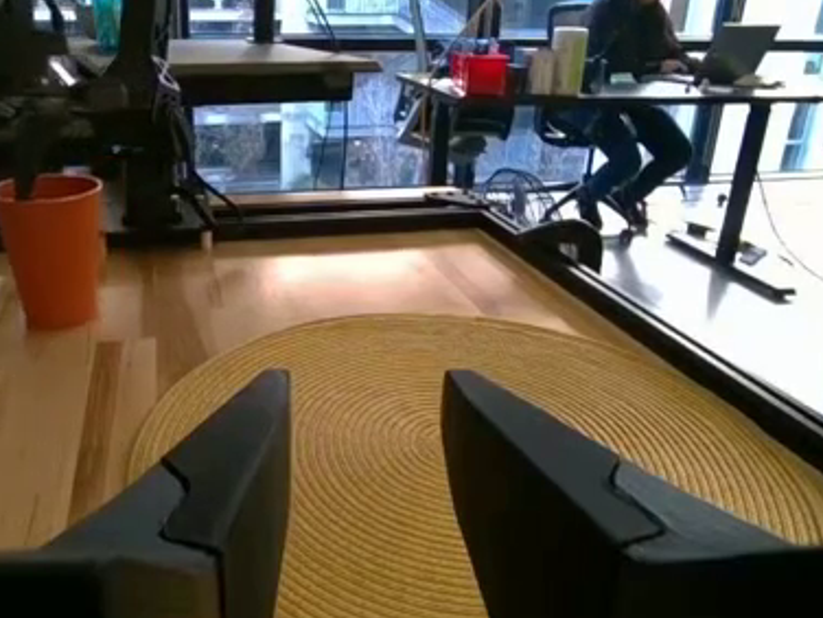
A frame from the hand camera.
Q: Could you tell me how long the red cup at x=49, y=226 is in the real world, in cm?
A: 11.6 centimetres
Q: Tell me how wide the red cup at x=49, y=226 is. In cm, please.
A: 6.8 centimetres
